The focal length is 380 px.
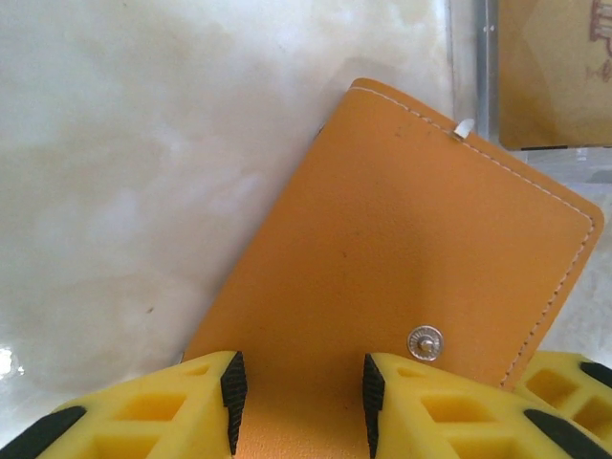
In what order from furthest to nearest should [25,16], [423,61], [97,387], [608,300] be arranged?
[608,300], [423,61], [97,387], [25,16]

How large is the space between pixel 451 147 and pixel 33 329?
10.8 centimetres

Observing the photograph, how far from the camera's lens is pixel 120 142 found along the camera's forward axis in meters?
0.09

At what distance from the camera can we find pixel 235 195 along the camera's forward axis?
0.327 feet

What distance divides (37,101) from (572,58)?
13.9cm

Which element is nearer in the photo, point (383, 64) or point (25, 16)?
point (25, 16)

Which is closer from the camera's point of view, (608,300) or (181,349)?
(181,349)

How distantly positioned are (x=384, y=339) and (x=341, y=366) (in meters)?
0.01

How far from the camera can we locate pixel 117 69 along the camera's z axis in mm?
82

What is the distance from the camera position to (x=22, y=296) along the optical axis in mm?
83

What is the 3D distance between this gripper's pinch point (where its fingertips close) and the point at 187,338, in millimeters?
33

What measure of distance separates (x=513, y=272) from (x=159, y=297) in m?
0.09

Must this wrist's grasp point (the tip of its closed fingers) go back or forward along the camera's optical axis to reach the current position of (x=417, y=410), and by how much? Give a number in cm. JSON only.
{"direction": "back", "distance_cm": 3.1}

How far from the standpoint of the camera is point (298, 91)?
0.332 ft

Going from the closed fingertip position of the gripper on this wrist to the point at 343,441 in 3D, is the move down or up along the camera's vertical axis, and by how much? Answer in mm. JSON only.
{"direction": "down", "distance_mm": 18}

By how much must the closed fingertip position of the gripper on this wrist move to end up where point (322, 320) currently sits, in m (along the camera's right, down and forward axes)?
(0.005, -0.013, -0.001)

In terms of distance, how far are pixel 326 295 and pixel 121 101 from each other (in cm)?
6.5

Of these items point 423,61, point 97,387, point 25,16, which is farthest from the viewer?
point 423,61

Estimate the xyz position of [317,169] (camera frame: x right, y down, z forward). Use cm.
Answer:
(0.5, -1.6, 9.4)

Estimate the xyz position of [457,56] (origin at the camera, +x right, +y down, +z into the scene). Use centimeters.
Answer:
(5.2, -5.8, 12.2)

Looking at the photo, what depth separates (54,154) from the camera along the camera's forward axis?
0.08m

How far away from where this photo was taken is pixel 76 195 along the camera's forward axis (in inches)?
3.29

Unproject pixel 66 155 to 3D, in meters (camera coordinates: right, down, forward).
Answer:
(-0.051, -0.017, 0.081)

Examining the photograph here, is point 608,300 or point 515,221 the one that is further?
point 608,300

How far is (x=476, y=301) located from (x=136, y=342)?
0.09 metres

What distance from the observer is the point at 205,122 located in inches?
3.63

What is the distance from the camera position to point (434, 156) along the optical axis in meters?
0.09
